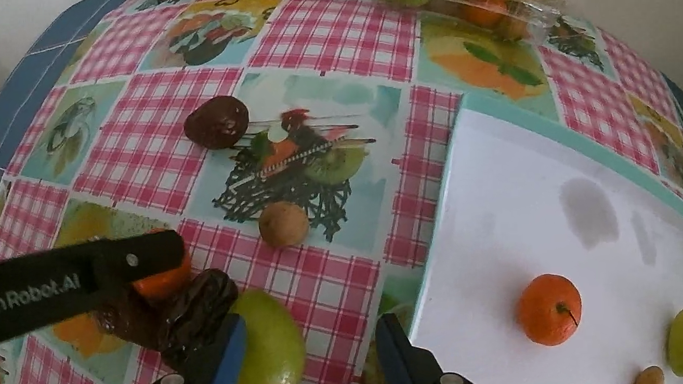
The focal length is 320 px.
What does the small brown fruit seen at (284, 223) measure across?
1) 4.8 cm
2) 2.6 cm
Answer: 2)
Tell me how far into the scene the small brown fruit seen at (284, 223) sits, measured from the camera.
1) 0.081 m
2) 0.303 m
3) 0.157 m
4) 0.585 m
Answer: 3)
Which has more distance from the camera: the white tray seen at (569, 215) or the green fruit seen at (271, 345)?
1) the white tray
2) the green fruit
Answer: 1)
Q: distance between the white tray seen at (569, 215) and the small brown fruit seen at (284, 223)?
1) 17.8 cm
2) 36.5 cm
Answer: 1)
